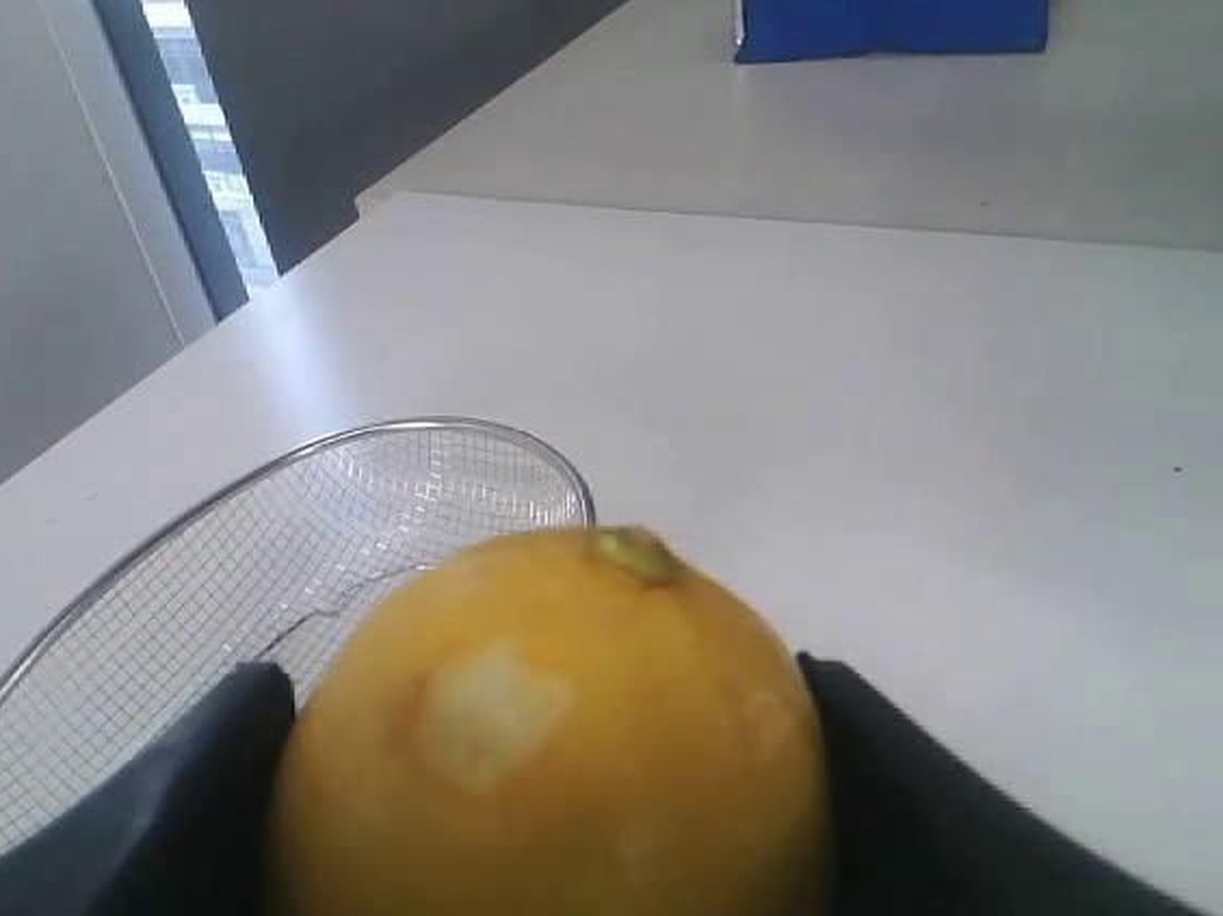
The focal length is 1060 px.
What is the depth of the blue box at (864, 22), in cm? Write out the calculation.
Physical size ≈ 26.6 cm
Opposite edges: (734, 22), (1048, 22)
Size in the image = 1048 - 734 = 314 px
Distance from the camera = focal length × physical size / size in the image = 1060 × 26.6 / 314 = 89.8 cm
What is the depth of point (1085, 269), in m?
0.640
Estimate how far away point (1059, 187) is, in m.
0.727
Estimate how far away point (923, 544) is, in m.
0.480
